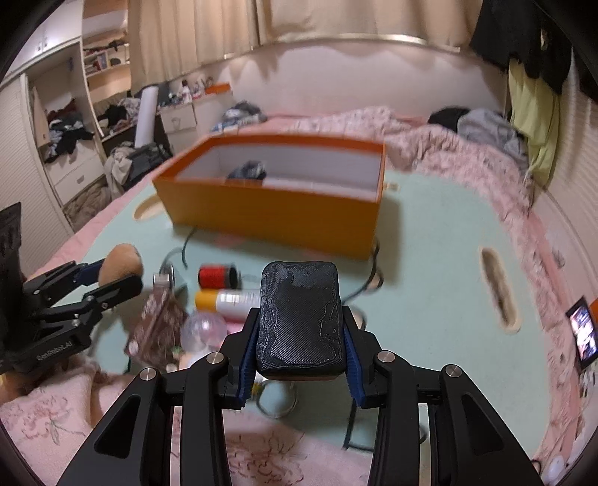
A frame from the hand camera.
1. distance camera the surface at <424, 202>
251mm.
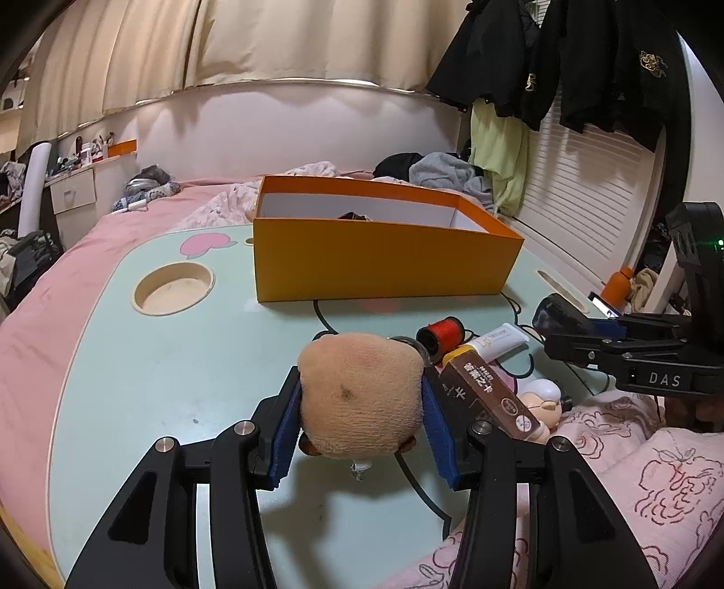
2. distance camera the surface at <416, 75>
1054mm.
